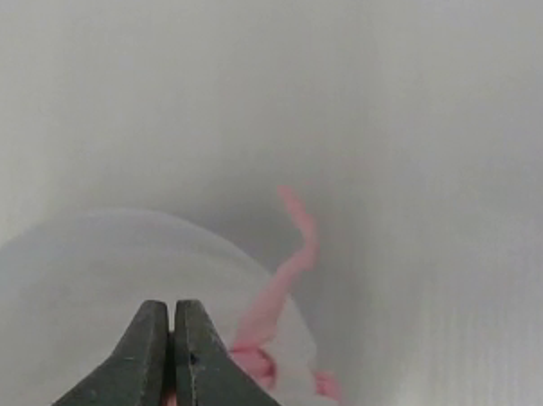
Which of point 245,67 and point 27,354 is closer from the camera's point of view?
point 245,67

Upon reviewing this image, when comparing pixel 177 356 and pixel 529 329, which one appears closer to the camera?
pixel 177 356

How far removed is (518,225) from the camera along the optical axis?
290 mm

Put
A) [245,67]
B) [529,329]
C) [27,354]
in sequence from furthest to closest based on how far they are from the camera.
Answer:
[27,354], [245,67], [529,329]

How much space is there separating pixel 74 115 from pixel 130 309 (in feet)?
0.345

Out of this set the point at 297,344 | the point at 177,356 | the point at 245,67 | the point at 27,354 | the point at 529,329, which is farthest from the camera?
the point at 27,354

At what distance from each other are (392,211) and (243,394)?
22.0 centimetres

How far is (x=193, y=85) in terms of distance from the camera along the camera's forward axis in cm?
34.0

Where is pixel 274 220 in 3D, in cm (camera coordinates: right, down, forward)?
(0.0, 0.8, 32.0)

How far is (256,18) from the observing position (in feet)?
1.099

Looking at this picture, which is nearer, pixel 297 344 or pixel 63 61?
pixel 297 344

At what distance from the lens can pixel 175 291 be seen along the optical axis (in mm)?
332

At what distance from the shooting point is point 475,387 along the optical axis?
0.287 m

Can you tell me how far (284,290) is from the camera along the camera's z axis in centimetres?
31.0

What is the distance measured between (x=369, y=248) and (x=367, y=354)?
4.5 centimetres

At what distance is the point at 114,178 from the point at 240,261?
0.079 metres

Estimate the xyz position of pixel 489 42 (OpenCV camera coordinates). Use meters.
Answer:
(0.089, -0.066, 0.302)

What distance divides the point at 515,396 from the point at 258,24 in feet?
0.640

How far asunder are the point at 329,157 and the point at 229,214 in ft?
0.173

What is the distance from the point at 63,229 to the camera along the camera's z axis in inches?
13.85

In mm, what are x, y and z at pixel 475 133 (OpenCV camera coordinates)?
(82, -28, 299)

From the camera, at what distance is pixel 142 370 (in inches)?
3.92

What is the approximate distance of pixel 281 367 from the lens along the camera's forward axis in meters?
0.305
